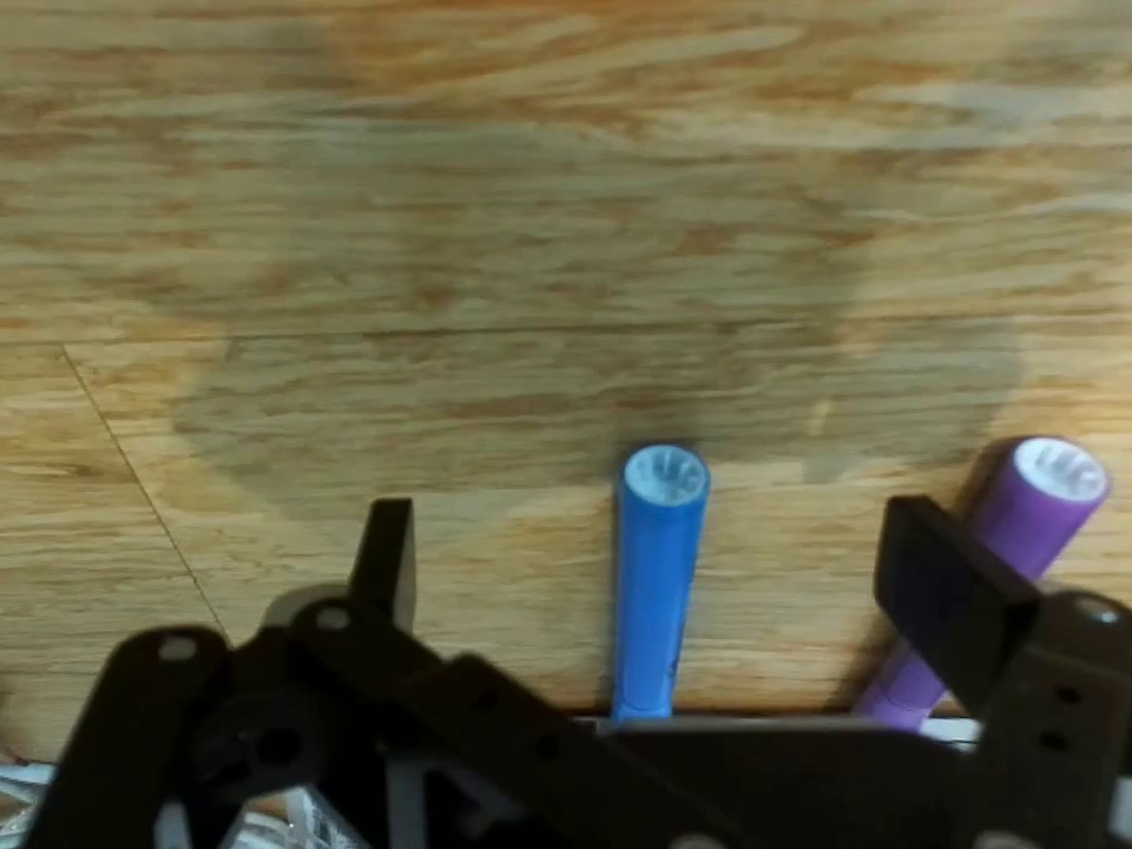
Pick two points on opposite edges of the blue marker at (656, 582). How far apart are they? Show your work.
Actual span ≈ 1.8 cm
Edges: (614, 581), (691, 583)
Span in the image = √((691 - 614)² + (583 - 581)²) = 77 px
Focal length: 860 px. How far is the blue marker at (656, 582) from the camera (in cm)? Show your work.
Depth = focal length × actual span / span in the image = 860 × 1.8 / 77 = 20.1 cm
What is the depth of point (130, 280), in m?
0.161
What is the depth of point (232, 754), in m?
0.110
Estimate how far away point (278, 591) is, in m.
0.234
